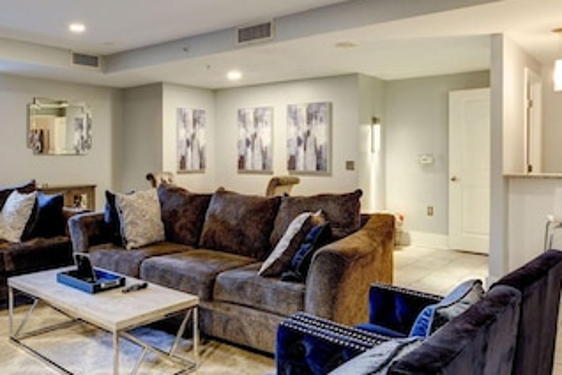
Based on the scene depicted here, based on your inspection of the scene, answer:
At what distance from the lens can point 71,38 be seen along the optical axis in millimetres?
5137

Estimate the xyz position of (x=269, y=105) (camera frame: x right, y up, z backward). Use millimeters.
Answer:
(-220, 1231, -7392)

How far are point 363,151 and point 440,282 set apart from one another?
210 cm

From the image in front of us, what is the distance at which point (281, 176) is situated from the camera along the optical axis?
7.31m

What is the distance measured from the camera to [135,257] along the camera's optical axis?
377 cm

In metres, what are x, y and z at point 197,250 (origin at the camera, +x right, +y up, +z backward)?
(-0.72, -0.51, -4.08)

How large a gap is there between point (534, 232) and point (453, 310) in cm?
370

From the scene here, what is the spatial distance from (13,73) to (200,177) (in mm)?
3207

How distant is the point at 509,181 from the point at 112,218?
3589 mm

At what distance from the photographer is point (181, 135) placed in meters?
7.30

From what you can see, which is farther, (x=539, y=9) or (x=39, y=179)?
(x=39, y=179)

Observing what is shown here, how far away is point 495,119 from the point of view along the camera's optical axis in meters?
4.78

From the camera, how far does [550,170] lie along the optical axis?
263 inches

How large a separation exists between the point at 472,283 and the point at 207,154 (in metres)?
6.29

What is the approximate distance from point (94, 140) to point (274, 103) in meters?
2.75

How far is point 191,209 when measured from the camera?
4322mm

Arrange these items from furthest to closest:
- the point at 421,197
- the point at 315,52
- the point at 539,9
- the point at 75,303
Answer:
the point at 421,197 > the point at 315,52 > the point at 539,9 > the point at 75,303

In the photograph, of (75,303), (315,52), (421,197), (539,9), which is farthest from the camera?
(421,197)

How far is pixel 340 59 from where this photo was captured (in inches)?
225

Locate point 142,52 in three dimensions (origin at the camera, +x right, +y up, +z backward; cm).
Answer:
(-173, 168, -583)

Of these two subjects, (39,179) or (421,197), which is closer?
(39,179)

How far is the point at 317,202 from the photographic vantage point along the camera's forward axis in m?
3.84
